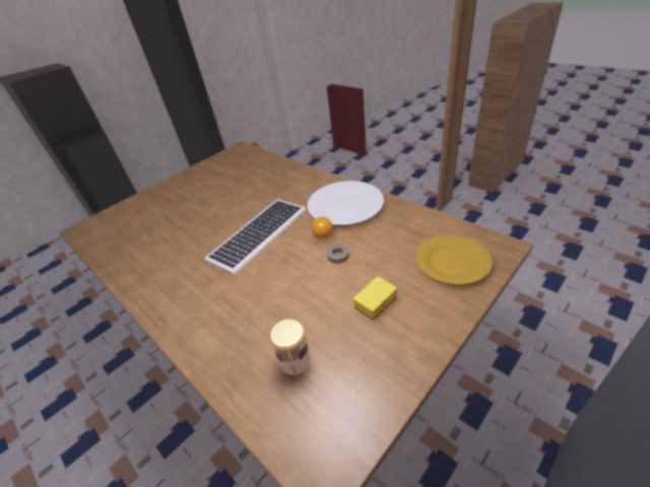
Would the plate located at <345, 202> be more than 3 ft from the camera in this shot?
Yes

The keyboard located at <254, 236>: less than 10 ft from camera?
Yes

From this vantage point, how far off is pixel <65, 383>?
Approx. 5.8 ft

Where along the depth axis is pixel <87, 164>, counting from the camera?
Approx. 7.5 ft

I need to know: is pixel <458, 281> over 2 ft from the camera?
Yes

